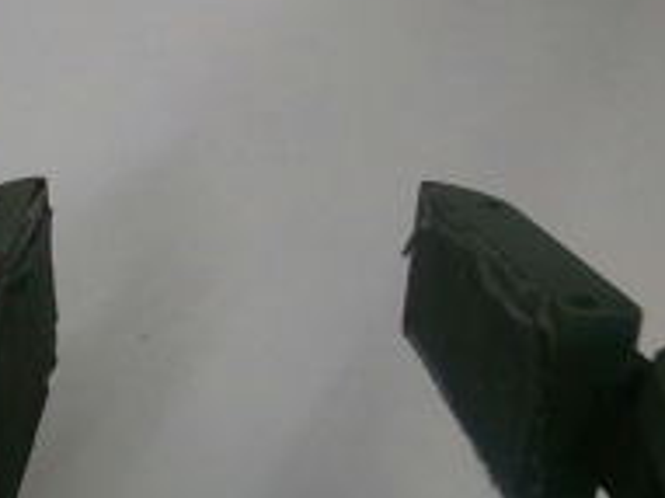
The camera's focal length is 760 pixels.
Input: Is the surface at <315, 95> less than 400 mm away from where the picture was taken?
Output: Yes.
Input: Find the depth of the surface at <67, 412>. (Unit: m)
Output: 0.136 m.
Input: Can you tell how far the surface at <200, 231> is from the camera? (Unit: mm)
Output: 160 mm.
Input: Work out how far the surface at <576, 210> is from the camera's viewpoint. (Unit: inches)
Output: 8.2 in.
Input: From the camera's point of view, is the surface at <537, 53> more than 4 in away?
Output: Yes.
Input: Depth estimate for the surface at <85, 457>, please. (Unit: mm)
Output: 135 mm.
